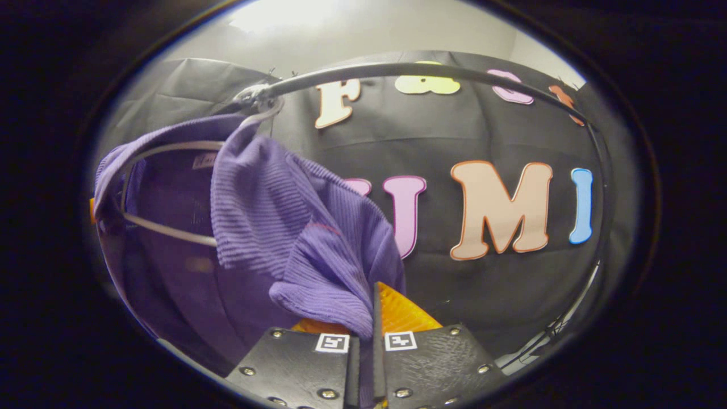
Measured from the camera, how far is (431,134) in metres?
0.475

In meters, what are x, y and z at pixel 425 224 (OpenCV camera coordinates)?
(0.176, 0.049, 0.498)

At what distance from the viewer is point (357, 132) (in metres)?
0.570

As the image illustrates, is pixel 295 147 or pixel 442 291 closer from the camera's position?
pixel 442 291

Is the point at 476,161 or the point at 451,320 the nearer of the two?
the point at 476,161

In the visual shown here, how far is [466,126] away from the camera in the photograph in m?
0.438

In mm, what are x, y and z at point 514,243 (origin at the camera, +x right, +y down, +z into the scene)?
(448, 118, 394)

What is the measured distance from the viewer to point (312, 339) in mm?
61

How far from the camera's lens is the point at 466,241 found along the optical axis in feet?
1.468

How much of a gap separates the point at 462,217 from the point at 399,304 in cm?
42.7

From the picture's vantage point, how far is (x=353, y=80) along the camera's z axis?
1.954ft

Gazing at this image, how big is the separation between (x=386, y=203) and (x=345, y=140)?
288 millimetres

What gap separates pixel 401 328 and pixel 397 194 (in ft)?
1.543

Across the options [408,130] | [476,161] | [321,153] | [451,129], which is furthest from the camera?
[321,153]

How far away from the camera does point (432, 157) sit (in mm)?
476

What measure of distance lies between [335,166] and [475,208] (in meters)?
0.462

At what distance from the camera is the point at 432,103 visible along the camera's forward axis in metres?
0.483

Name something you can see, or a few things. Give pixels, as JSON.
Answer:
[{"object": "white hanger", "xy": [164, 187]}]
